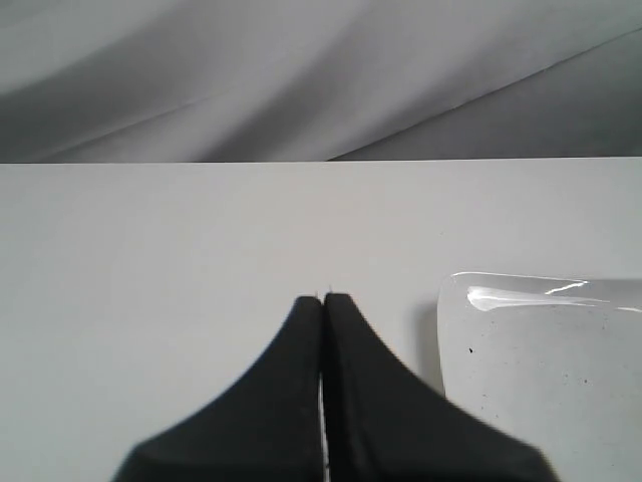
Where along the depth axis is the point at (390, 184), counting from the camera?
~59.4 centimeters
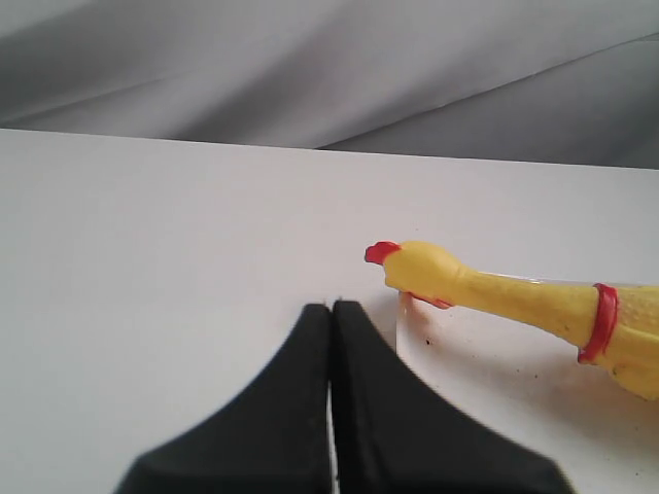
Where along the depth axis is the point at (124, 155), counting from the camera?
~60.1 centimeters
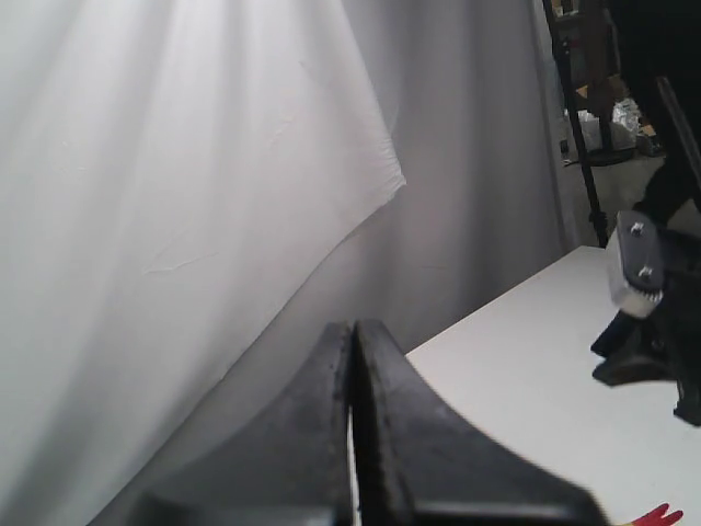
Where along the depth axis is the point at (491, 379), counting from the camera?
~68.7 centimeters
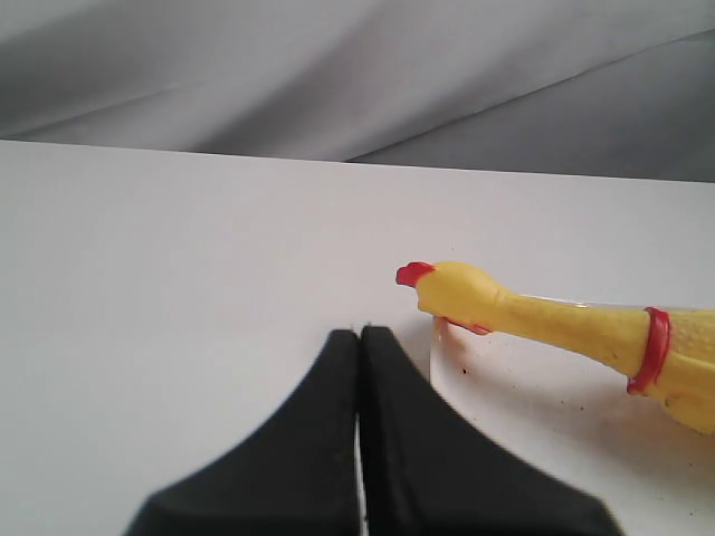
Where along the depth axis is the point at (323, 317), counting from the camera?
~41.2 centimeters
